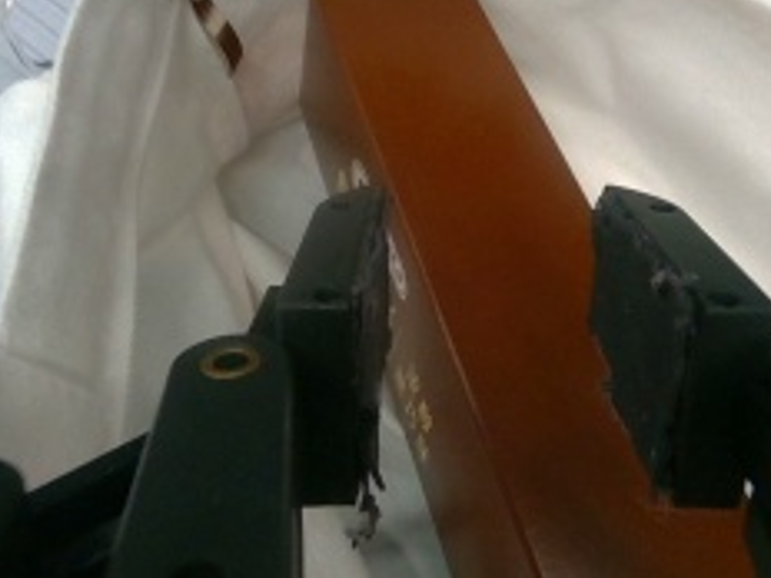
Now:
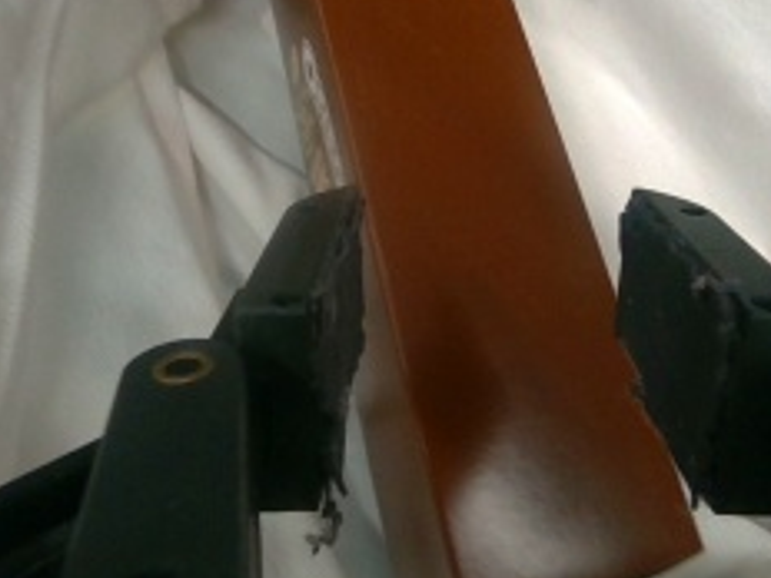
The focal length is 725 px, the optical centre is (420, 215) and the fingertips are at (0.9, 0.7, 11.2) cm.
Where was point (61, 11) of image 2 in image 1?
[145, 149]
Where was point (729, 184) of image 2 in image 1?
[758, 263]
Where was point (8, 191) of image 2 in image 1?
[111, 306]
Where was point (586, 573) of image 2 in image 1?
out of view
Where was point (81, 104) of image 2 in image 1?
[153, 236]
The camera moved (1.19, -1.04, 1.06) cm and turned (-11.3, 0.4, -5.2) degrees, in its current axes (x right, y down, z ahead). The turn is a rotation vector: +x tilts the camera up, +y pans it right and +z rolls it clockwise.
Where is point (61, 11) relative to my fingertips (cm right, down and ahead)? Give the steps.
In image 1: (145, 149)
Lens distortion: small
With the camera's turn undone = (145, 149) rotated by (11.3, -0.4, 5.2) degrees = (142, -27)
Shift in x = 142 - 61 = 81 px
Pixels from centre = 142 - 420 = -278 px
Depth = (focal length · move right - pixels from centre · move ahead) / shift = (725 · 1.19 - (-278) · 1.06) / 81 = (862.75 - (-294.68)) / 81 = 1157.43 / 81 = 14.3 cm
Right of the camera = (x - centre x) · depth / focal length = (61 - 420) · 14.3 / 725 = -7.1 cm
Down from the camera = (y - centre y) · depth / focal length = (11 - 215) · 14.3 / 725 = -4.0 cm
From the fingertips = (right, down, depth) - fingertips = (-7.1, -4.0, 14.3) - (0.9, 0.7, 11.2) = (-8.0, -4.7, 3.1) cm
If I closed now, would that point be between the fingertips? no
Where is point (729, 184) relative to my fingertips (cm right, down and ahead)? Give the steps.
In image 1: (758, 263)
Lens distortion: small
With the camera's turn undone = (758, 263) rotated by (11.3, -0.4, 5.2) degrees = (753, 150)
Shift in y = 150 - 184 = -34 px
Pixels from centre = 150 - 215 = -65 px
Depth = (focal length · move down - pixels from centre · move ahead) / shift = (725 · (-1.04) - (-65) · 1.06) / (-34) = (-754 - (-68.9)) / (-34) = -685.1 / (-34) = 20.2 cm
Right of the camera = (x - centre x) · depth / focal length = (729 - 420) · 20.2 / 725 = 8.6 cm
Down from the camera = (y - centre y) · depth / focal length = (184 - 215) · 20.2 / 725 = -0.9 cm
From the fingertips = (right, down, depth) - fingertips = (8.6, -0.9, 20.2) - (0.9, 0.7, 11.2) = (7.7, -1.6, 9.0) cm
If I closed now, would that point be between the fingertips? no
